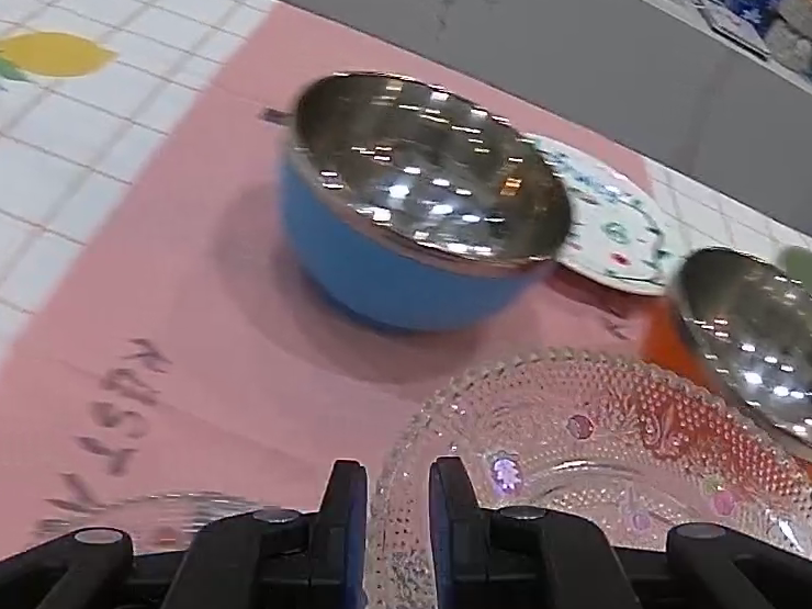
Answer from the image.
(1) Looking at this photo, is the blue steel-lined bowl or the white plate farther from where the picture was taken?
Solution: The white plate.
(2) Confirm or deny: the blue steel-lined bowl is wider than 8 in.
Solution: No.
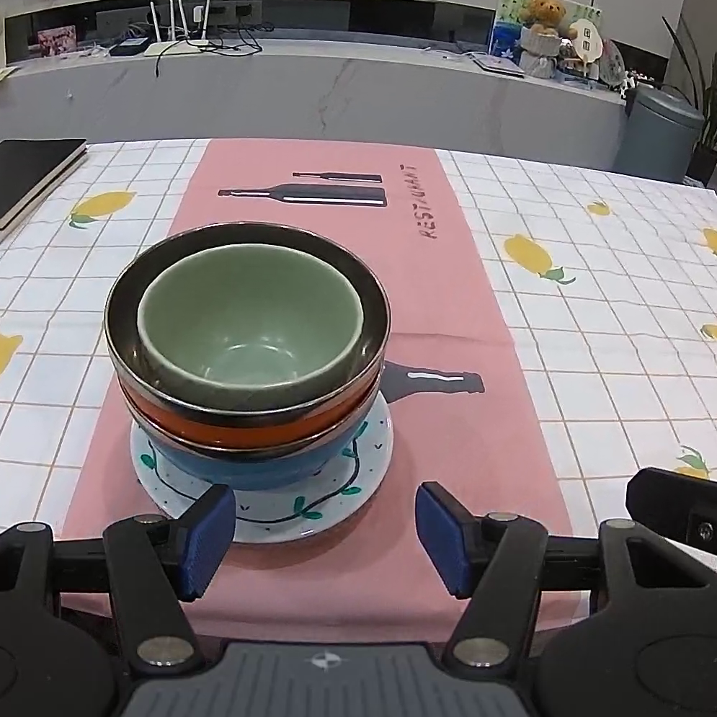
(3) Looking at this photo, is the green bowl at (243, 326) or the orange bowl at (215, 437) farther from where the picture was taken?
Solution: The green bowl.
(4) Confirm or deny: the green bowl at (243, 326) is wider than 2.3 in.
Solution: Yes.
